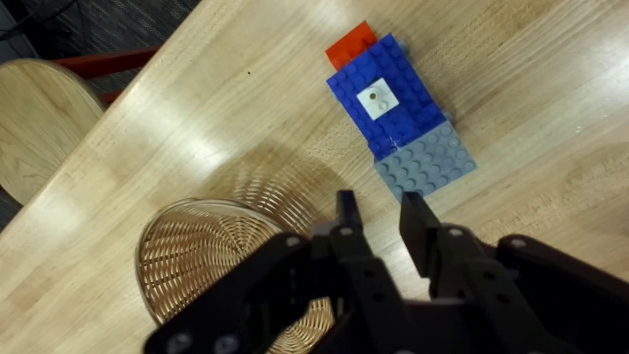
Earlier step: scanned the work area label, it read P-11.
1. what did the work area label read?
The work area label read P-11.
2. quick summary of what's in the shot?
A black gripper is over a light wood table with a wicker basket and a red, blue and grey studded-brick build with a white piece on top.
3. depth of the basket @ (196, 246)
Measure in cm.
32.1 centimetres
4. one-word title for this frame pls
Tabletop
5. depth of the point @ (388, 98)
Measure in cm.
19.0 centimetres
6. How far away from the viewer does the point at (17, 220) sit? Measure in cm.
36.7 centimetres
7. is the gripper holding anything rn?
No, there's nothing between the fingers.
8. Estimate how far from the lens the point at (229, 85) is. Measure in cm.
27.4 centimetres
